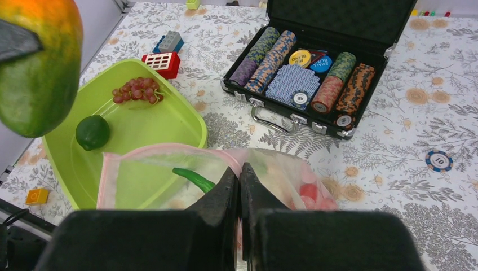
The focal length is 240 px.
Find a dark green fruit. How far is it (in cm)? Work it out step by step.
Position in the image: (92, 132)
Opposite edges: (88, 117), (97, 148)
Size in the image = sqrt((97 - 88)^2 + (148 - 117)^2) = 32 px
Actual size ≈ 7.4 cm
Distance from the camera = focal length * actual size / size in the image = 240 * 7.4 / 32 = 55.5 cm
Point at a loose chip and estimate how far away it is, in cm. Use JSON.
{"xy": [438, 160], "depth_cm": 41.6}
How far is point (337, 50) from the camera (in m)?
0.532
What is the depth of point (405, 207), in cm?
39.6
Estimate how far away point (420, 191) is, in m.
0.402
